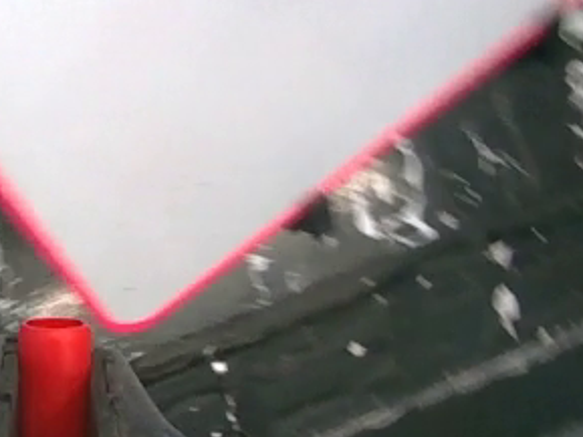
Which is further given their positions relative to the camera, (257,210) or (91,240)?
(257,210)

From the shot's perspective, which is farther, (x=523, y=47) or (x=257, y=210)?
(x=523, y=47)

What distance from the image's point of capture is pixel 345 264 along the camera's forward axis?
49.1 cm

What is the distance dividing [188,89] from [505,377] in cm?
27.2

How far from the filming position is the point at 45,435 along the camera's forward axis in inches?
4.69

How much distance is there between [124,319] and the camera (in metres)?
0.416

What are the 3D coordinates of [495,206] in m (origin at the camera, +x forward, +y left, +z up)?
(0.521, -0.107, 0.006)

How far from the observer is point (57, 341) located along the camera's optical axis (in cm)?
12.2

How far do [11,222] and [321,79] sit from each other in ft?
0.539

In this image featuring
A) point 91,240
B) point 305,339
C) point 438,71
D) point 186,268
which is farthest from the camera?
point 305,339

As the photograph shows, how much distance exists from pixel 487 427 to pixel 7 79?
13.80 inches

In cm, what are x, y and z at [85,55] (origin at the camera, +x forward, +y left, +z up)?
(32.7, 7.8, 6.2)

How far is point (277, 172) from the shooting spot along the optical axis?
0.426 meters

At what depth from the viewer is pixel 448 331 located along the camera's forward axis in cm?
51.9

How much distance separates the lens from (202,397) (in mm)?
470

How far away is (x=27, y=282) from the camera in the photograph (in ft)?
1.404

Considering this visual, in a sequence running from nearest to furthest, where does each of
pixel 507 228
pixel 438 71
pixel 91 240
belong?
pixel 91 240 < pixel 438 71 < pixel 507 228

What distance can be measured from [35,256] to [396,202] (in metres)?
0.197

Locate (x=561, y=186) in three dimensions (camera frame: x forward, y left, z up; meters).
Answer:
(0.535, -0.144, 0.017)

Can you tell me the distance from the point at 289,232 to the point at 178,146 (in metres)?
0.114

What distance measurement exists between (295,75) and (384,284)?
15.0 cm

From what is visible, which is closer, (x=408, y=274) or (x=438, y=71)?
(x=438, y=71)

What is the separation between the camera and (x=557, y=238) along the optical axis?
21.21 inches
